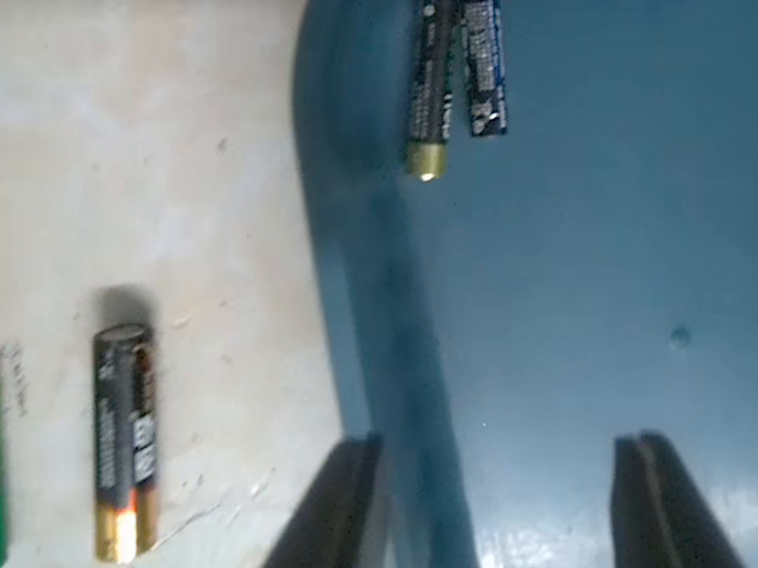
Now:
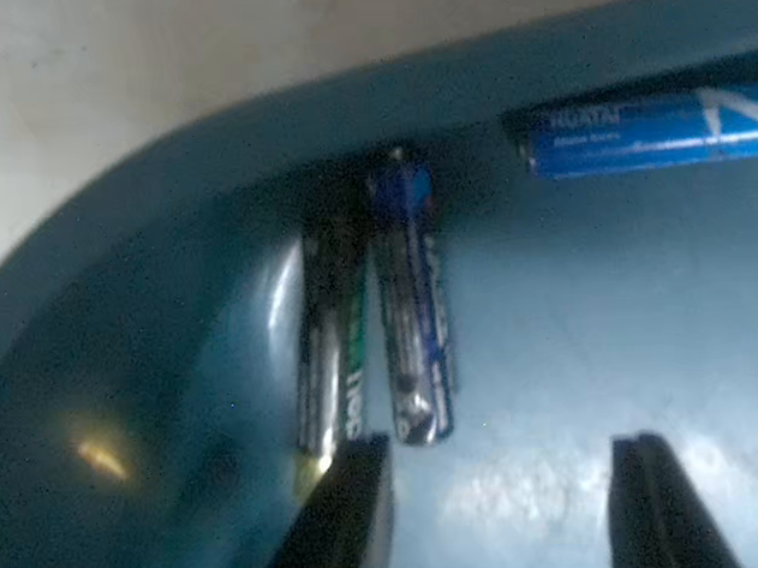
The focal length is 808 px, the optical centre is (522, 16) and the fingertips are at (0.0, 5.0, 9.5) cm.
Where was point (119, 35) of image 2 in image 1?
out of view
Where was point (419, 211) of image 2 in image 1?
out of view
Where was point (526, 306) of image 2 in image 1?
[552, 54]
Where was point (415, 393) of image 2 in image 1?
[487, 104]
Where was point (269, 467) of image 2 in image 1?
[386, 155]
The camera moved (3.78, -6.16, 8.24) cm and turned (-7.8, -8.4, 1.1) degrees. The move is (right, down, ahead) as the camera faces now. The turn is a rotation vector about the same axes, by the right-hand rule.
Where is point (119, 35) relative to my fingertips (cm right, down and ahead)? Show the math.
In image 1: out of view, so can't triangulate
Estimated depth: about 13.0 cm
Right of the camera = (x - centre x) * depth / focal length = (119 - 522) * 13.0 / 808 = -6.5 cm
Down from the camera = (y - centre y) * depth / focal length = (35 - 16) * 13.0 / 808 = 0.3 cm
Offset = (right, down, depth) - fingertips = (-6.5, 0.3, 13.0) - (0.0, 5.0, 9.5) = (-6.5, -4.7, 3.5) cm
Between the fingers? no
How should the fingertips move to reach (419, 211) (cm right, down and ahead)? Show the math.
In image 1: out of view, so can't triangulate
Estimated depth: about 12.5 cm
Right of the camera: about -1.6 cm
Down from the camera: about 2.8 cm
Offset = (right, down, depth) - fingertips = (-1.6, 2.8, 12.5) - (0.0, 5.0, 9.5) = (-1.6, -2.2, 3.0) cm
Between the fingers? no
